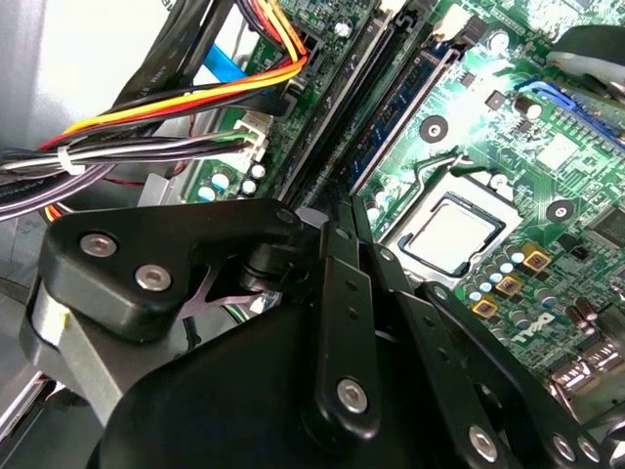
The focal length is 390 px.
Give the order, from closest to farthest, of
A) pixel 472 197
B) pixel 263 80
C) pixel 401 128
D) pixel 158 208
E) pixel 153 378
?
pixel 153 378 < pixel 158 208 < pixel 263 80 < pixel 401 128 < pixel 472 197

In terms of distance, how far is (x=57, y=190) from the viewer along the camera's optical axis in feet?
0.420

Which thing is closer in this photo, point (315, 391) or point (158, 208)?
point (315, 391)

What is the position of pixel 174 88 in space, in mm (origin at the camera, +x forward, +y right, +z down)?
(114, -40, -42)

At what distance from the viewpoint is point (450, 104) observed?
0.158 metres

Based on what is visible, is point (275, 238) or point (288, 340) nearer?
point (288, 340)

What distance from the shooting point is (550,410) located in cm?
8.9

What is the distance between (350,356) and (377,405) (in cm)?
1.0

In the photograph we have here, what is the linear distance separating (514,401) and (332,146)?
0.372 ft

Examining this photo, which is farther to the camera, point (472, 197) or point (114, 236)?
point (472, 197)

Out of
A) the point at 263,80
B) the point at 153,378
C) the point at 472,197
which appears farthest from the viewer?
the point at 472,197

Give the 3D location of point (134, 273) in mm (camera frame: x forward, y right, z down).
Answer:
(73, -33, 8)

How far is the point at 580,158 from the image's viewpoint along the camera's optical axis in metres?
0.167

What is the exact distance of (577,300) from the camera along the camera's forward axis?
207mm

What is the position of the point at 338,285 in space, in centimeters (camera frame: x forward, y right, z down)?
(9.2, 0.6, 1.3)

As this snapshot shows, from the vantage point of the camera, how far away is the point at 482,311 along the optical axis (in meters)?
0.207

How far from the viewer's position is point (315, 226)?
13.5 centimetres

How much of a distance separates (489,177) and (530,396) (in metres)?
0.106

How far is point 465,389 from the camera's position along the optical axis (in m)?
0.078

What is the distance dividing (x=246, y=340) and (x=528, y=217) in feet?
0.530

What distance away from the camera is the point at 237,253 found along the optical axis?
10.7 centimetres

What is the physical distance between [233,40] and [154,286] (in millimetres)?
124

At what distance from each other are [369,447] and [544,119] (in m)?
0.153
